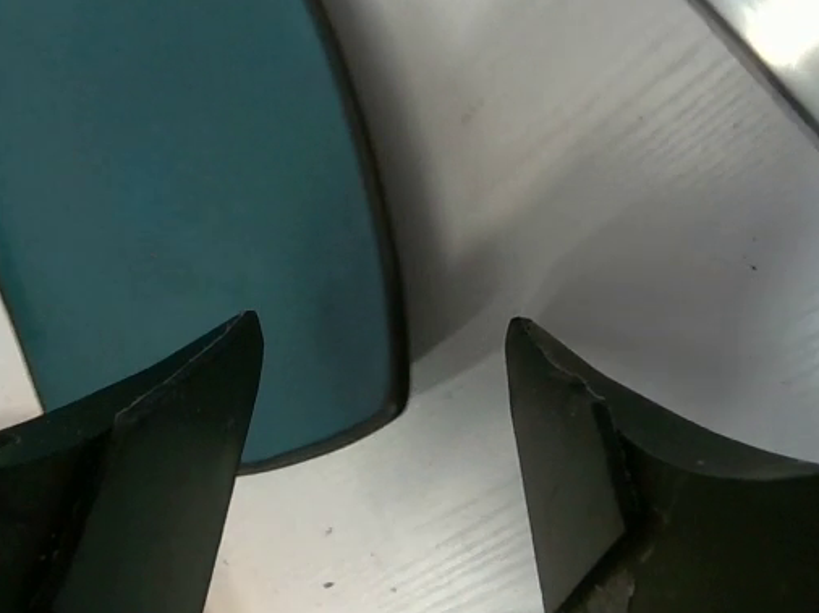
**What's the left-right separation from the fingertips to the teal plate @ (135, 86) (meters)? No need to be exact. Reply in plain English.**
It comes to 0.08 meters left.

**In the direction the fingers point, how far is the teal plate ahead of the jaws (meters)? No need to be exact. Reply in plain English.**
The teal plate: 0.08 meters.

